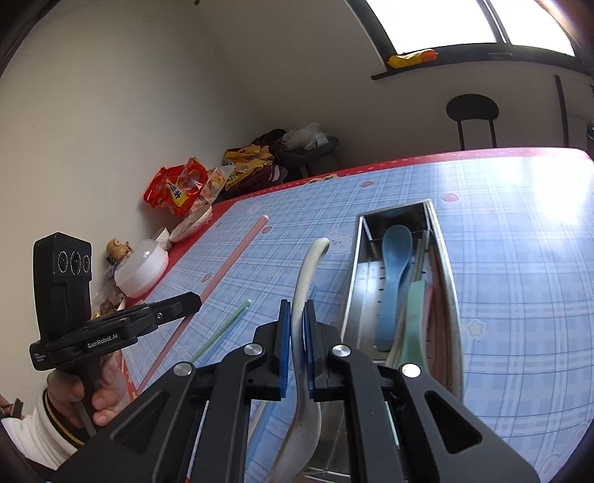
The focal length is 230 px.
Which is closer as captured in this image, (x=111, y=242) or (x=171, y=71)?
(x=111, y=242)

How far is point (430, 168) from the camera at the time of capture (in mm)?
358

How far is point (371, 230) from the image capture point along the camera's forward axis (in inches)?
10.92

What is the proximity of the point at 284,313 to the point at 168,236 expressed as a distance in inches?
31.79

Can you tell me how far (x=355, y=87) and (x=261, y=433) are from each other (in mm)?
1283

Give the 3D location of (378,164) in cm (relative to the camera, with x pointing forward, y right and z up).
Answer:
(47.8, 19.1, 19.1)

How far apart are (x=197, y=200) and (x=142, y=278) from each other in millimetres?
456

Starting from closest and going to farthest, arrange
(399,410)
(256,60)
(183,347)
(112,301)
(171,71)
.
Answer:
1. (399,410)
2. (183,347)
3. (112,301)
4. (171,71)
5. (256,60)

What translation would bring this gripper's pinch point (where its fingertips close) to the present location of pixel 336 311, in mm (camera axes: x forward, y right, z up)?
(107, 43, -33)

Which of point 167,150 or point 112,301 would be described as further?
point 167,150

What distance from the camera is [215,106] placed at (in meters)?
1.056

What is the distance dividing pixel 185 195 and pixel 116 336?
78.8 cm

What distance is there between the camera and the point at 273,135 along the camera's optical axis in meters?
1.182

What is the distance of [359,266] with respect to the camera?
0.228m

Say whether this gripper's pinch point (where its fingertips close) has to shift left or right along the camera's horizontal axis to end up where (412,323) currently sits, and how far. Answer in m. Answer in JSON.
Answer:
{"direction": "right", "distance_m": 0.089}

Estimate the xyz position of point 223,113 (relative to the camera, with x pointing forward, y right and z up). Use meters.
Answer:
(1.097, -0.413, 0.765)

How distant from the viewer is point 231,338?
10.87 inches

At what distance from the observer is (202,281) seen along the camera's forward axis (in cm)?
44.4

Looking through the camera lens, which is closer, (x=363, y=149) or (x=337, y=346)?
(x=337, y=346)

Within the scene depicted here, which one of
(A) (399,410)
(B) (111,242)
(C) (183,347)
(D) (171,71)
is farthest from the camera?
(D) (171,71)

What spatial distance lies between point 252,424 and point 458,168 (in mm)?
478

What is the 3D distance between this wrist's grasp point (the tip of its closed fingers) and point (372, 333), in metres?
0.102

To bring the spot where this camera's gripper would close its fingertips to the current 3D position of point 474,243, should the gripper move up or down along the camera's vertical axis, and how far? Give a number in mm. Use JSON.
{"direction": "up", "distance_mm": 41}

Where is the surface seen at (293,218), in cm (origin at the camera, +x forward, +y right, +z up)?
(46.1, -0.4, 5.9)

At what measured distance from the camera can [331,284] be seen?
272 mm

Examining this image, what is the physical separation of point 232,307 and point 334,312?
16.6 centimetres

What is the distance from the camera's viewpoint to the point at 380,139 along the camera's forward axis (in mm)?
1051
